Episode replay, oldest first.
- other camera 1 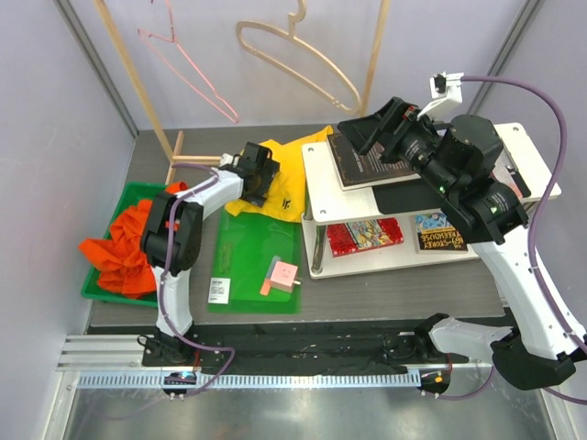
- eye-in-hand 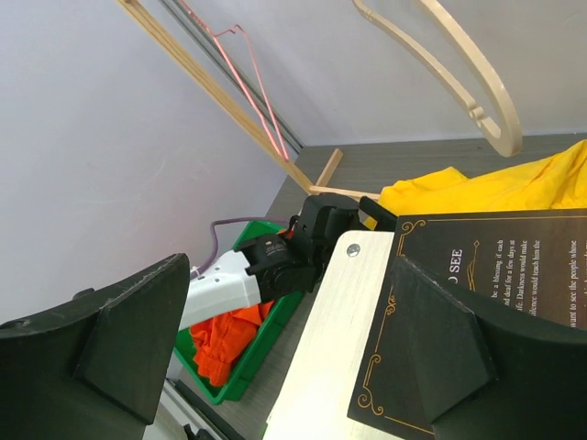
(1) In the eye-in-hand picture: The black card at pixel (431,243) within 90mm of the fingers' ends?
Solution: no
